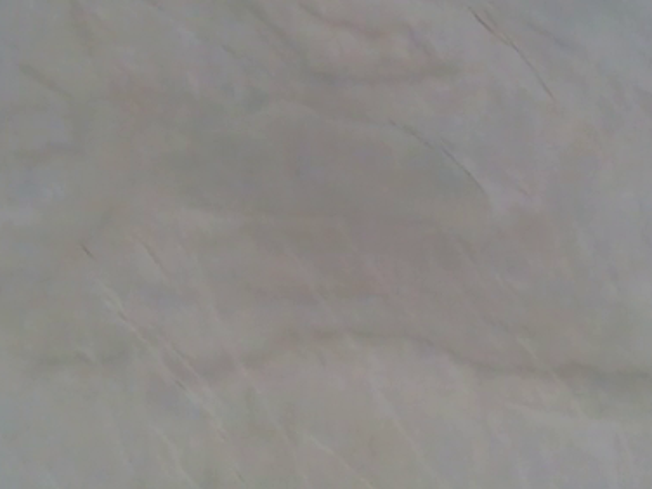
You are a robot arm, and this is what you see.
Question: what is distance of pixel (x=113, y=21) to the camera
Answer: About 0.276 m.

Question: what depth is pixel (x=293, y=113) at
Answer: About 0.274 m.

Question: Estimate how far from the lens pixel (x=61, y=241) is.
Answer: About 0.252 m.

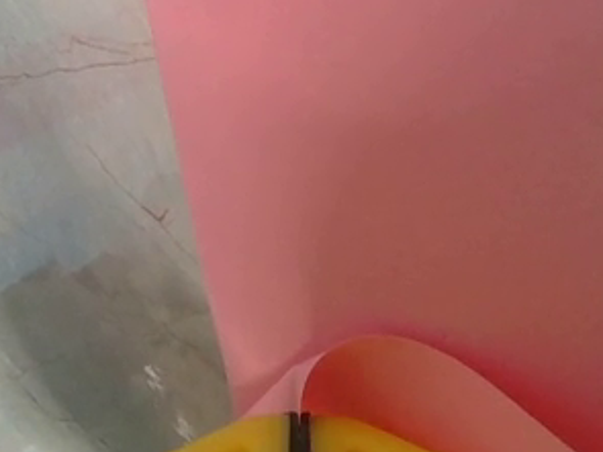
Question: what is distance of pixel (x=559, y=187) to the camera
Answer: About 0.067 m.

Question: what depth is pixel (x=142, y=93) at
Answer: About 0.101 m.

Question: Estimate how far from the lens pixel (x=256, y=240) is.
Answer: About 0.098 m.

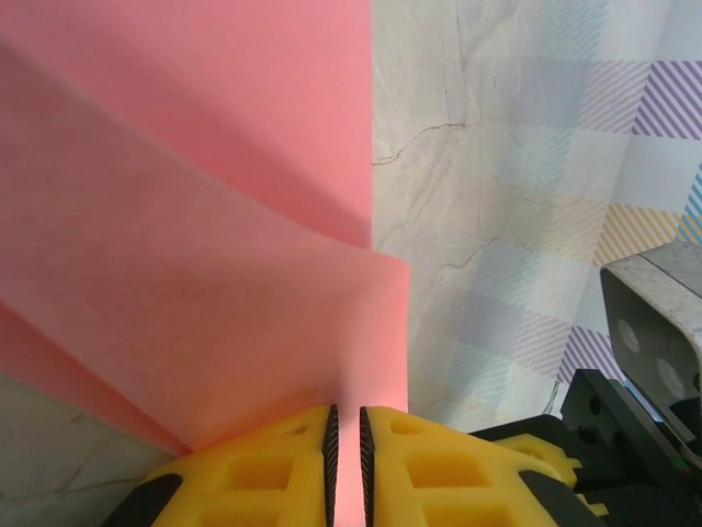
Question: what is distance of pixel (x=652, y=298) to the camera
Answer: About 0.112 m.

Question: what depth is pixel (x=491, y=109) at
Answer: About 0.140 m.

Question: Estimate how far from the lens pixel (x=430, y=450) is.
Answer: About 0.069 m.

